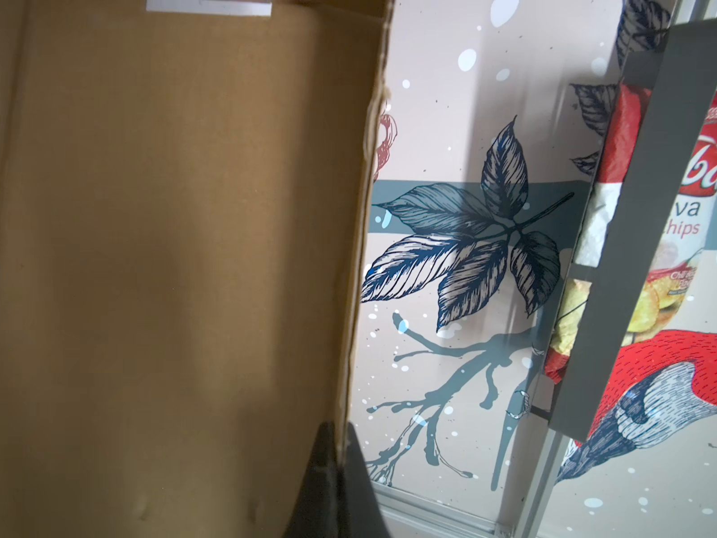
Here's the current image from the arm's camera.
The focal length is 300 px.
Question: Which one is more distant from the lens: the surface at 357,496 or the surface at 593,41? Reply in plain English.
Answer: The surface at 593,41, I'd say.

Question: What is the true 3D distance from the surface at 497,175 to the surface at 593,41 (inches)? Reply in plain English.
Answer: Approximately 6.7 in.

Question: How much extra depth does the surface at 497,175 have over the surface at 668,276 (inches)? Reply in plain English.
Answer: Just about 4.2 in.

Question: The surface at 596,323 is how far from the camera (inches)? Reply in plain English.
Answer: It's about 13.0 in away.

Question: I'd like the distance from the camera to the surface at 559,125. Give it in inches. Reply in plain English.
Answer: Estimated at 16.6 in.

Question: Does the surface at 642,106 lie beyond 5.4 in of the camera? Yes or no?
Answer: Yes

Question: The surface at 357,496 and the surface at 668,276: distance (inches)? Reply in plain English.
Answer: Somewhere around 17.4 in.

